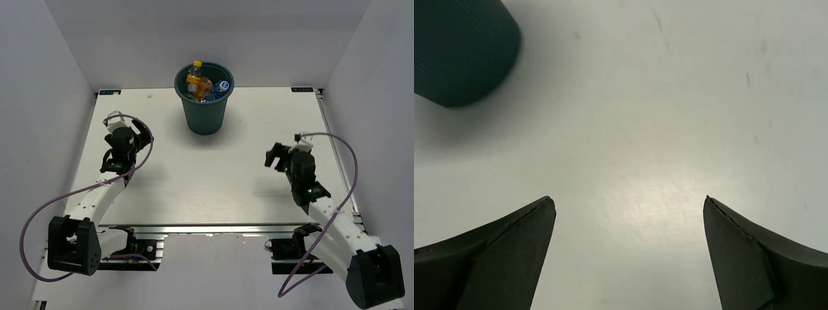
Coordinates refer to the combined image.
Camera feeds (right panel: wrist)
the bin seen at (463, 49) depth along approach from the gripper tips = 21.5 centimeters
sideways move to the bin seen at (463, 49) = left 19.1 centimeters
